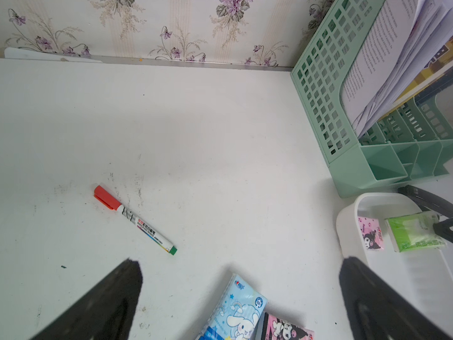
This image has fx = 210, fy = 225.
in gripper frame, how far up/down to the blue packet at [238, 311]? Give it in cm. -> Down: 20.8 centimeters
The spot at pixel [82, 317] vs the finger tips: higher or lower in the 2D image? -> Lower
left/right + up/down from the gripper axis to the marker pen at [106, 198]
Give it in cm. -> Left: 19.3 centimeters; down: 10.8 centimeters
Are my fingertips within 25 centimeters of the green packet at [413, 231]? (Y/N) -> N
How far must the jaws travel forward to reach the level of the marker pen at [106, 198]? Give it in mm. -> About 176 millimeters
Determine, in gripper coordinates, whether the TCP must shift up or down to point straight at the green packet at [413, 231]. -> Down
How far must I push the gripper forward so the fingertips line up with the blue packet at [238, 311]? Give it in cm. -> About 9.1 centimeters
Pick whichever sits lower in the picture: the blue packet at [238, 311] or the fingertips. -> The blue packet at [238, 311]
